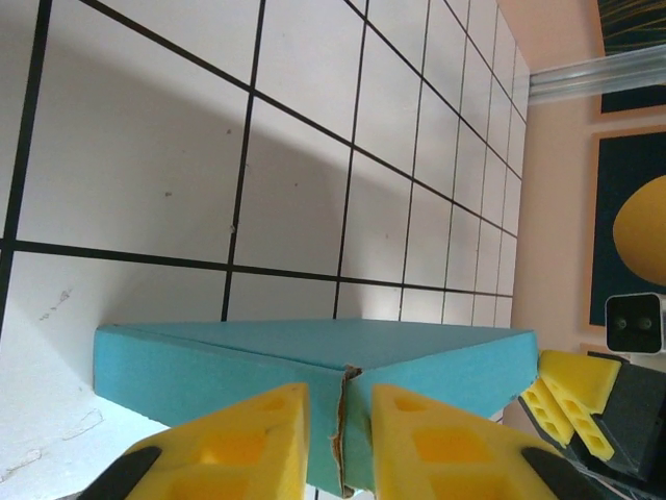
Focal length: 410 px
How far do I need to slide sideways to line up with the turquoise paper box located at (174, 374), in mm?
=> left: 55
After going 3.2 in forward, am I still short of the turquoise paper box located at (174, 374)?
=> No.
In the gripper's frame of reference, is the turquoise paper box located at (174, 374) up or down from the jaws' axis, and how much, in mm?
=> down: 26
